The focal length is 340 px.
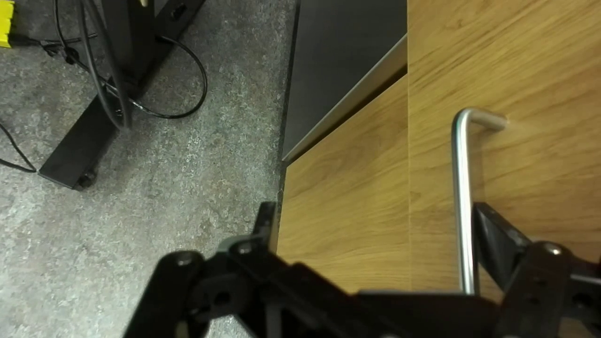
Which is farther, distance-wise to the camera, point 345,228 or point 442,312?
point 345,228

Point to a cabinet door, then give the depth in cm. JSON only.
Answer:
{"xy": [348, 211], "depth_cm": 51.8}

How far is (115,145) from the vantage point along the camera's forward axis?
0.810 meters

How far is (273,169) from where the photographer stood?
3.117 ft

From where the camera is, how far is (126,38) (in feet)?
2.101

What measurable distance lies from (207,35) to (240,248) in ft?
3.217

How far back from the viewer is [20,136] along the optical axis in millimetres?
742

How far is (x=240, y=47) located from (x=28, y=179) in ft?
2.012

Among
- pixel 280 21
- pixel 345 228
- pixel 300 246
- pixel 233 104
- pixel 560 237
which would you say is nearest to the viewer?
pixel 560 237

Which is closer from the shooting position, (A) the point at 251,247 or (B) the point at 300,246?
(A) the point at 251,247

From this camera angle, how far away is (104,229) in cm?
75.8

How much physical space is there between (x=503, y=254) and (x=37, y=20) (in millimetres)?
1039

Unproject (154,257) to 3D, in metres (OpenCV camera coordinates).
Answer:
(-0.335, 0.199, 0.782)

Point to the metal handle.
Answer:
[462,178]

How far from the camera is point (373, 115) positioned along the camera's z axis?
0.503 m

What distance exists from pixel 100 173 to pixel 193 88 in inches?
12.33

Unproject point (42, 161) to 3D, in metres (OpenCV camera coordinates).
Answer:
(-0.560, -0.018, 0.747)

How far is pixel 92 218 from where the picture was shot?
754 millimetres

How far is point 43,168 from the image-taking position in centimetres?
67.5
